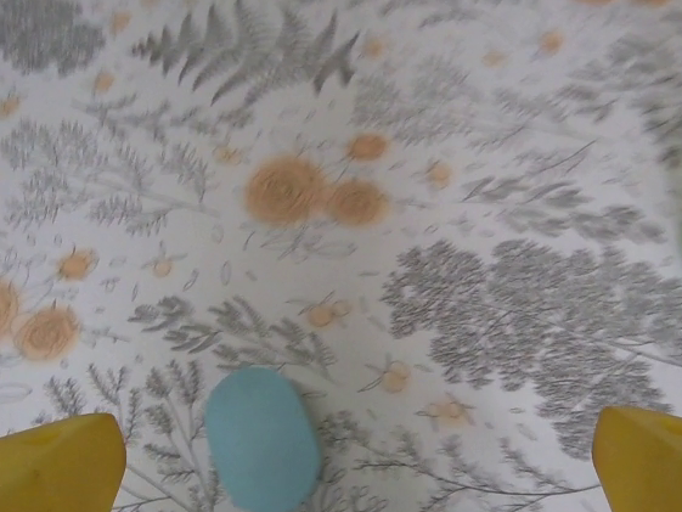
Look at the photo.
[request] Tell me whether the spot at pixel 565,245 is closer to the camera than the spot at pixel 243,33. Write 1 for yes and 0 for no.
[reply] 1
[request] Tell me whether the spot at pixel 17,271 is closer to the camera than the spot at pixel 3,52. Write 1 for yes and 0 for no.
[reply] 1
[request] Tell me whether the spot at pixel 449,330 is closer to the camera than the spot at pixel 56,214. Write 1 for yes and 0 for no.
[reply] 1
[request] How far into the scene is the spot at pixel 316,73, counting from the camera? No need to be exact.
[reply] 31 cm.
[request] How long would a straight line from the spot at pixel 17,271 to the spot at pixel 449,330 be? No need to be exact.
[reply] 23 cm.
